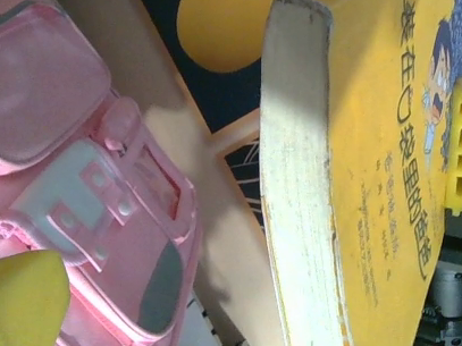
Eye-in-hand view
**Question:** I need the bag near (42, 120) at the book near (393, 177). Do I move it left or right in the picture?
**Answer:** right

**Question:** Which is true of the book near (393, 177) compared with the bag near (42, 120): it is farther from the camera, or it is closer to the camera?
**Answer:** closer

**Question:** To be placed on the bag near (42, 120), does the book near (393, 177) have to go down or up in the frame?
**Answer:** up

